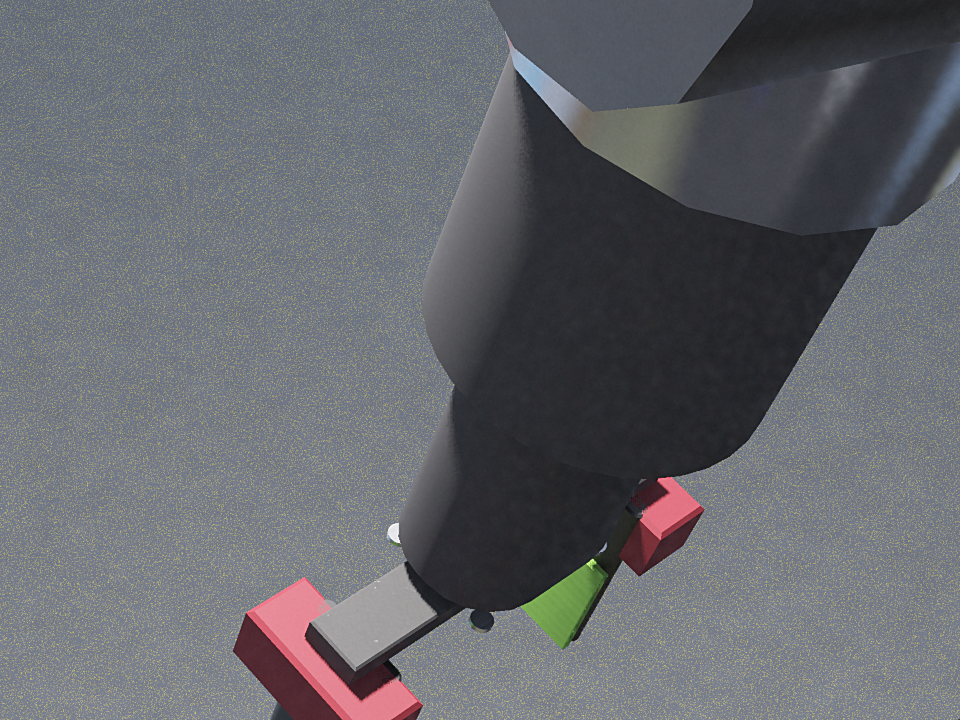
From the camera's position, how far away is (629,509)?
43.3cm

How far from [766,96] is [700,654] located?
197.0 centimetres

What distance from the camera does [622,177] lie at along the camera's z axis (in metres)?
0.299

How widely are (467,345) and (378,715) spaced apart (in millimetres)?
83

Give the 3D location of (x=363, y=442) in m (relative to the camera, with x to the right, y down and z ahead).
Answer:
(-0.147, 0.104, 2.549)

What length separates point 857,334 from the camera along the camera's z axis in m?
2.766

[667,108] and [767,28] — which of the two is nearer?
[767,28]

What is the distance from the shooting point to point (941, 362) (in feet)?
8.871

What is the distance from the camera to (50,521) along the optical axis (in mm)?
2410

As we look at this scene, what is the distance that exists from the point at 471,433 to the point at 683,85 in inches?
5.20

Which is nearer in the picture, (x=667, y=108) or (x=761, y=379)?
(x=667, y=108)

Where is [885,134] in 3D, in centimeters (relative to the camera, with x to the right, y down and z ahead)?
(5.6, -3.1, 28.1)

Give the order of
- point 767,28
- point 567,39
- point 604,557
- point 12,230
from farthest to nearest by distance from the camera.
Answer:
point 12,230 → point 604,557 → point 567,39 → point 767,28

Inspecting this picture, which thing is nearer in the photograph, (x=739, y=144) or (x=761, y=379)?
(x=739, y=144)

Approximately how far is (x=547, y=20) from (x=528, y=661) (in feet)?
6.421

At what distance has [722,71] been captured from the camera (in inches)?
9.43

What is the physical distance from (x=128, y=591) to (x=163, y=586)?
40mm

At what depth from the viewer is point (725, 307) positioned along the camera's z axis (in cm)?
31.2

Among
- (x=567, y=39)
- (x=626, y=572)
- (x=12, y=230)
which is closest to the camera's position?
(x=567, y=39)

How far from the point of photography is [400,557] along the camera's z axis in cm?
234.8

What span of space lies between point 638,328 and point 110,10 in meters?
3.570

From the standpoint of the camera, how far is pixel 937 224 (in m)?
3.033

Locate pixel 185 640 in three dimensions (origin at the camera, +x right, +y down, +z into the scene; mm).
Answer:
(-325, 309, 2224)
